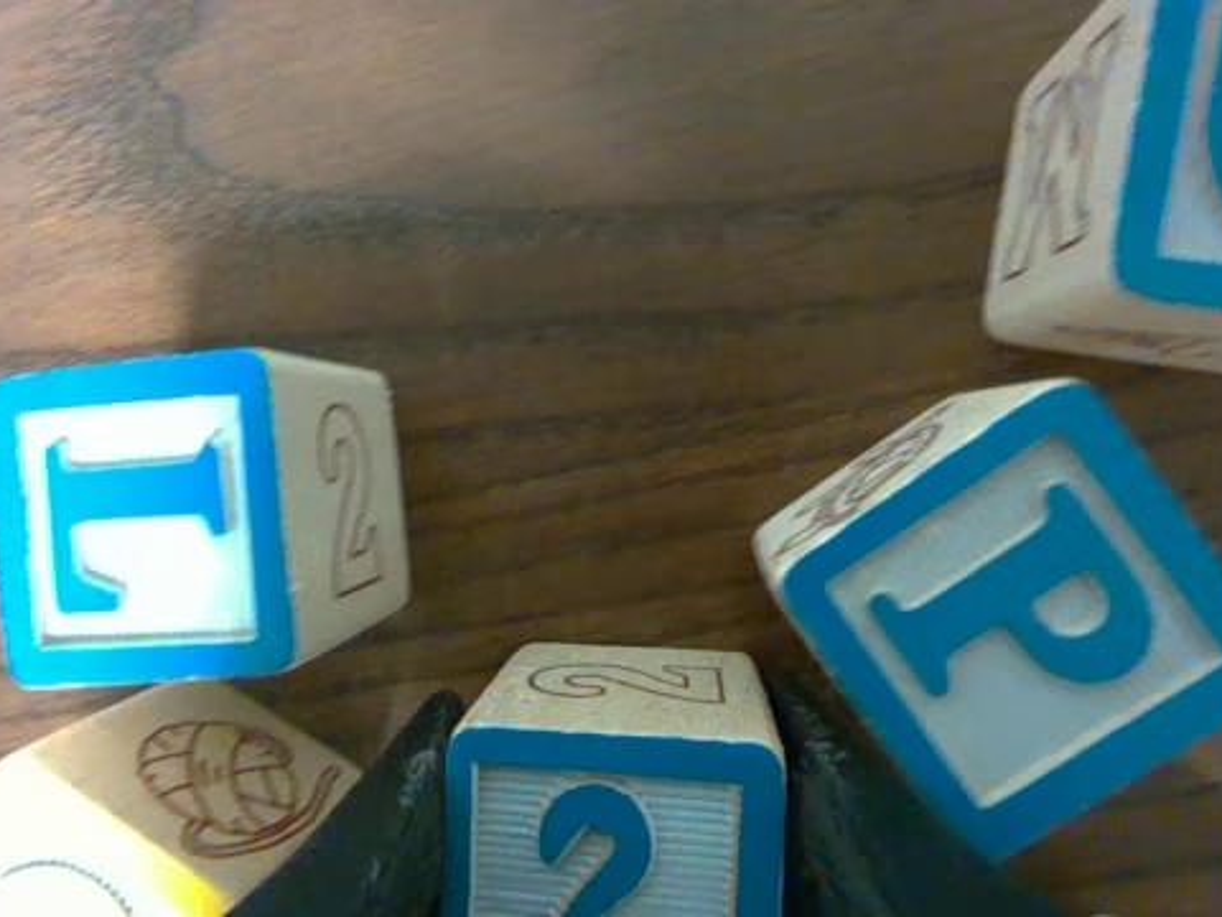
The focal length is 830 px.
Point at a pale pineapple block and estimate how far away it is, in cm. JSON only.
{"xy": [138, 816], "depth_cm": 8.0}
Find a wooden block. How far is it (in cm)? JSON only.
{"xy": [614, 752], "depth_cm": 7.2}
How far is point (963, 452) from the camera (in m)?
0.07
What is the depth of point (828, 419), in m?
0.10
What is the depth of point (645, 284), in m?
0.10
